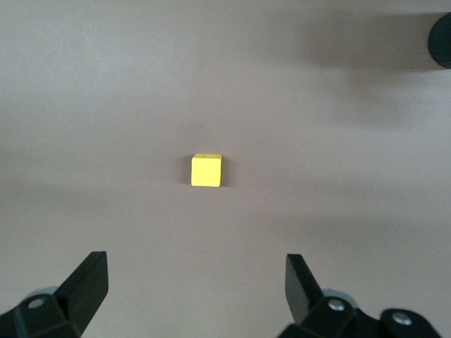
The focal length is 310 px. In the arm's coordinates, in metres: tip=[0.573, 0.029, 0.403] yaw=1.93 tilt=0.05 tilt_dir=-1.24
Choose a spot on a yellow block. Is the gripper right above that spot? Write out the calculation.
Yellow block: pixel (206, 165)
Going straight down, the gripper lands at: (221, 162)
Error right in the picture ≈ -0.025 m
Error up in the picture ≈ -0.004 m
Picture right, in the arm's axes = (cos(yaw), sin(yaw)) = (cos(1.93), sin(1.93)) = (-0.352, 0.936)
Picture up, in the arm's axes = (-sin(yaw), cos(yaw)) = (-0.936, -0.352)
Move = error right × picture right + error up × picture up = -0.025 × (-0.352, 0.936) + (-0.004) × (-0.936, -0.352) = (0.013, -0.022) m
Goal = tip + move = (0.573, 0.029) + (0.013, -0.022) = (0.586, 0.007) m
Distance to move = √(0.013² + (-0.022)²) = 0.026 m
Lined up (within 0.02 m)? 0.026 ≥ 0.02, so no
